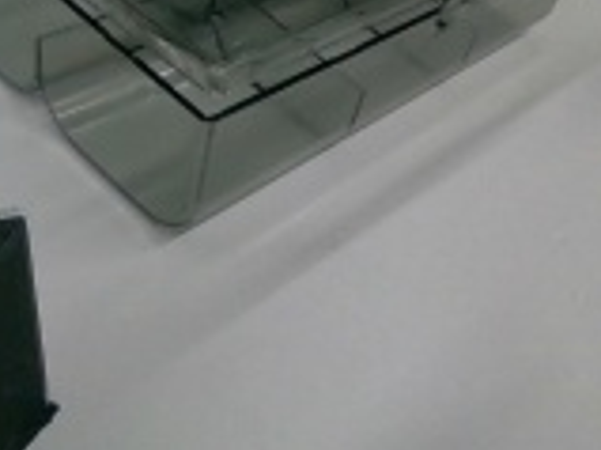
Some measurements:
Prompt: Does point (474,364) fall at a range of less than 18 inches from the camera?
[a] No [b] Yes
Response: b

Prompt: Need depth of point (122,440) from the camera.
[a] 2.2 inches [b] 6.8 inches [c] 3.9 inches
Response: b

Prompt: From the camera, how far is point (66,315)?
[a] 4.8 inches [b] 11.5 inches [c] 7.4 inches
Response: c

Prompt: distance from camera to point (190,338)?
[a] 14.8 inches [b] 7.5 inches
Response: b

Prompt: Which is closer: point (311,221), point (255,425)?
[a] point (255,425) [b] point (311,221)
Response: a

